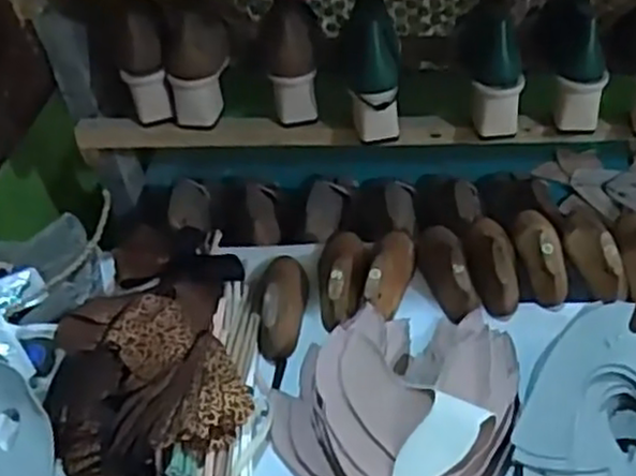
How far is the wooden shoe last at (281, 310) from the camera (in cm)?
82.4
